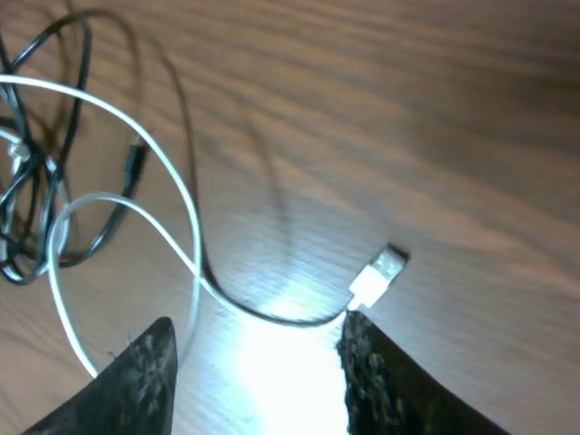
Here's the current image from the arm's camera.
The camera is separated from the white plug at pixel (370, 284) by 19.0 cm.
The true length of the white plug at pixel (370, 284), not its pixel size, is 3.8 cm.
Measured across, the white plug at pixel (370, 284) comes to 1.5 cm.
